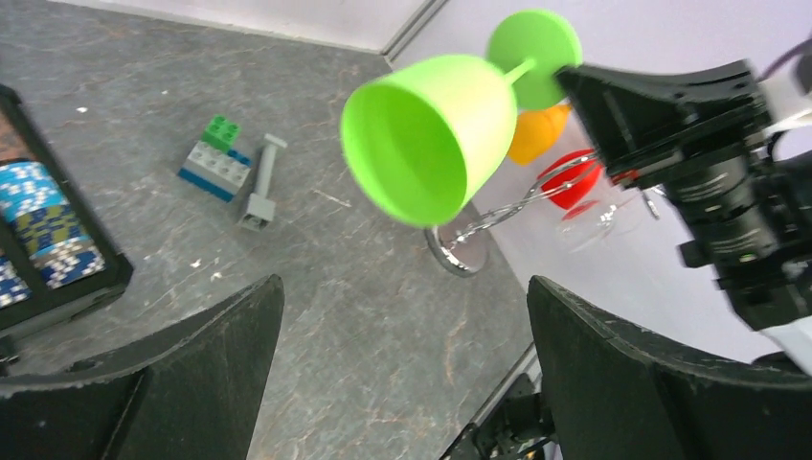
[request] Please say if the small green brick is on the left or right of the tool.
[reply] That's left.
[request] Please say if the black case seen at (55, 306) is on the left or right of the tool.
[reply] That's left.
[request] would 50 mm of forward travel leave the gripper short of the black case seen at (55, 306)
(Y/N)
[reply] Y.
